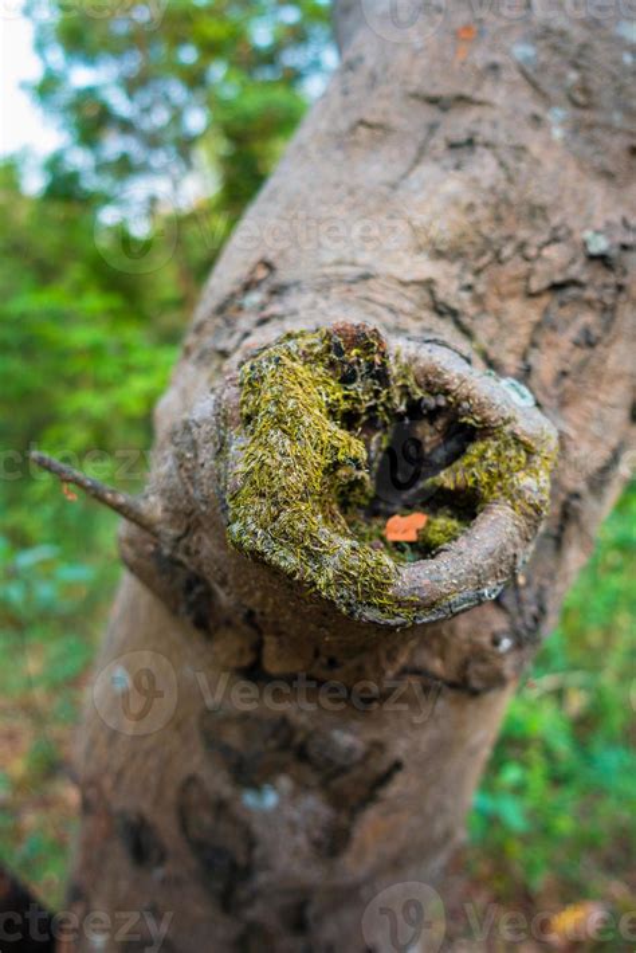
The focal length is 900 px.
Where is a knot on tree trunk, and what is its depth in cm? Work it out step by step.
Location: (342, 499)
Endpoints: (129, 564), (552, 435)
Span in pixels = sqrt((552 - 129)^2 + (564 - 435)^2) = 442 px
True span: about 13.2 cm
Distance = focal length * true span / span in pixels = 900 * 13.2 / 442 = 26.9 cm
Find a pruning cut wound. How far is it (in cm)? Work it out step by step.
Location: (346, 458)
Endpoints: (239, 428), (540, 514)
Span in pixels = sqrt((540 - 239)^2 + (514 - 428)^2) = 313 px
True span: about 9.1 cm
Distance = focal length * true span / span in pixels = 900 * 9.1 / 313 = 26.2 cm
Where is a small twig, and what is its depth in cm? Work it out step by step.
Location: (101, 493)
Endpoints: (30, 453), (157, 525)
Span in pixels = sqrt((157 - 30)^2 + (525 - 453)^2) = 146 px
True span: about 4.7 cm
Distance = focal length * true span / span in pixels = 900 * 4.7 / 146 = 29.0 cm
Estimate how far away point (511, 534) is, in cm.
25.7
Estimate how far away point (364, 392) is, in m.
0.271
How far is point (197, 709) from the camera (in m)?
0.338
